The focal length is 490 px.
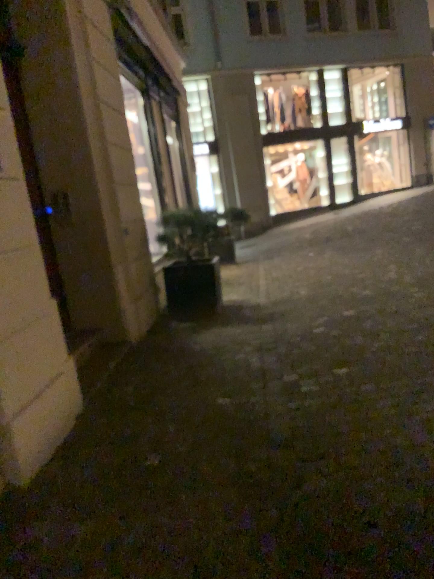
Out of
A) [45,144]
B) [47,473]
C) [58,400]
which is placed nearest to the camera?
[47,473]

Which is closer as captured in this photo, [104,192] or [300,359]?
[300,359]

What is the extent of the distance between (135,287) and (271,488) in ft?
10.2

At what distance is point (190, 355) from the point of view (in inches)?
159

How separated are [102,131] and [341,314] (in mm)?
2814

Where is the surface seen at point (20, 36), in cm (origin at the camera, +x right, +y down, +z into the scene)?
(-166, -210, 414)

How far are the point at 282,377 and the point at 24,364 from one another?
1648 mm

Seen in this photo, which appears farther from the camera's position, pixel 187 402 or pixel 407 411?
pixel 187 402

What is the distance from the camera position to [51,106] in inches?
170

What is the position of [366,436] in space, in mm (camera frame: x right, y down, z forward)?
(734, 749, 2385)

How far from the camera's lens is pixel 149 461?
244 centimetres

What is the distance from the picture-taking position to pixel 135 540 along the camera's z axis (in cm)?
190

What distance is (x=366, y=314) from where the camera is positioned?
171 inches

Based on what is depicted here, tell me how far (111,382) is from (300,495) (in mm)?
1907

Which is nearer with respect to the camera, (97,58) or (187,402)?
(187,402)

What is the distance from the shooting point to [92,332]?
15.0 ft

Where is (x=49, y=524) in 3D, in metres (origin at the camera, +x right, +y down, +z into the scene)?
(-0.69, 1.01, 2.04)

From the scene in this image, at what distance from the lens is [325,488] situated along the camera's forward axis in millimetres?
2064

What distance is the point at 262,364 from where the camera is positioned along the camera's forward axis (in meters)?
3.61

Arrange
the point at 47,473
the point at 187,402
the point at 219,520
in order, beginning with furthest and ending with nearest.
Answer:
the point at 187,402
the point at 47,473
the point at 219,520

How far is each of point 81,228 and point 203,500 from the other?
303 centimetres

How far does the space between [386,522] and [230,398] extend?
4.56 ft

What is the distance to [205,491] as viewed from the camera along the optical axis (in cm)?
216
